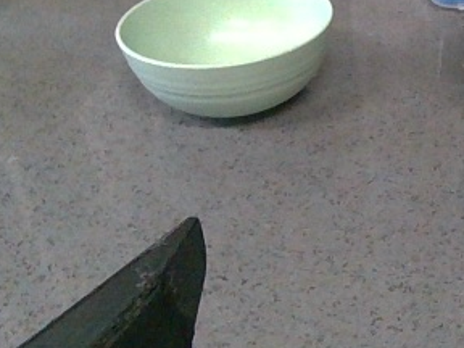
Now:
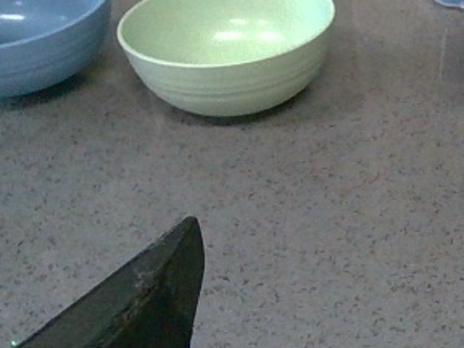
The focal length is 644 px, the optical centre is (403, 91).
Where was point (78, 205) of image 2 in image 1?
[76, 206]
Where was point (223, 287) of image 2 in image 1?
[221, 287]
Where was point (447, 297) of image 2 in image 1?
[444, 296]
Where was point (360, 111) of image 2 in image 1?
[357, 112]
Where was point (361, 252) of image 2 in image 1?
[359, 252]
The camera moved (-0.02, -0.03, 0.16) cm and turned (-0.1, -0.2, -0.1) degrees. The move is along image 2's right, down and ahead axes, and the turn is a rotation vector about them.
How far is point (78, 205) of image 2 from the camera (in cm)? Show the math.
Match in image 1: (76, 206)
Lens distortion: small
With the camera's turn undone = (76, 206) rotated by (0.1, 0.2, 0.1) degrees = (79, 204)
Shift in x = 79 - 78 = 1 px, too small to triangulate
Depth by eye ≈ 34.1 cm
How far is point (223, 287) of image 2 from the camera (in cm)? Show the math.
Match in image 1: (221, 287)
Lens distortion: small
With the camera's turn undone = (221, 287) rotated by (0.1, 0.2, 0.1) degrees = (223, 285)
Shift in y = 285 - 287 = -2 px, too small to triangulate
Depth by eye ≈ 29.3 cm
